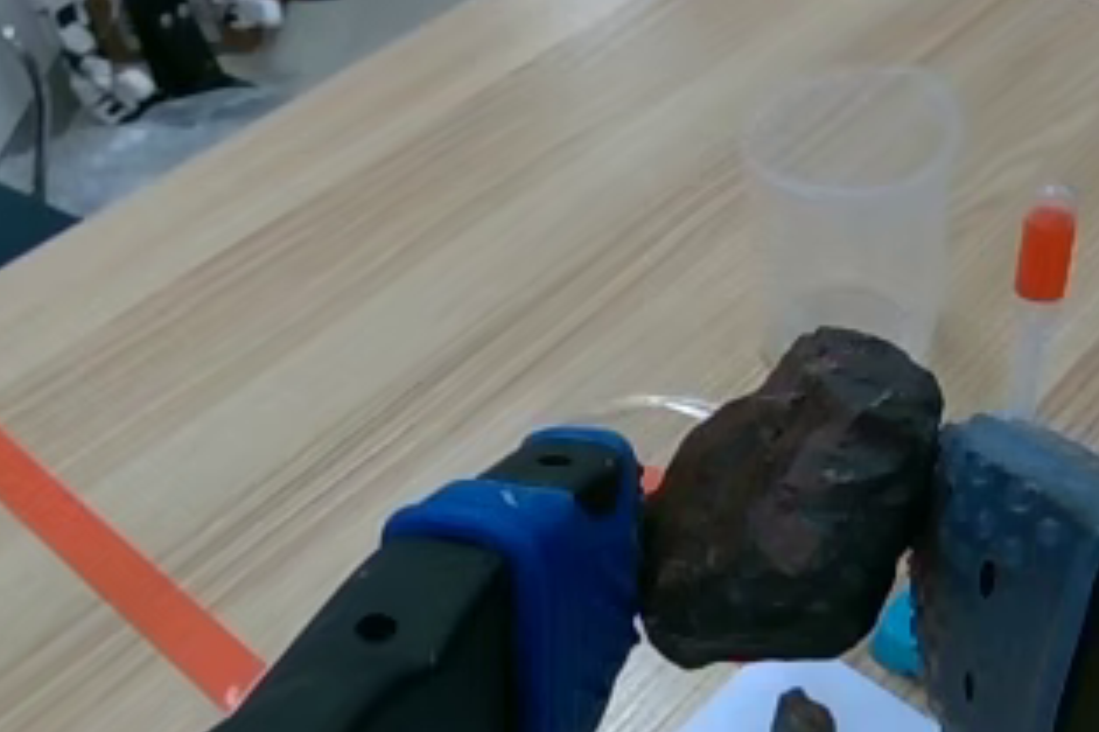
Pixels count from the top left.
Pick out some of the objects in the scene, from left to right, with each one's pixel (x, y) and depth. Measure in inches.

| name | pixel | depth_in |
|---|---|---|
| clear plastic cup | [848, 173] | 19.8 |
| tube with orange cap | [1048, 236] | 12.8 |

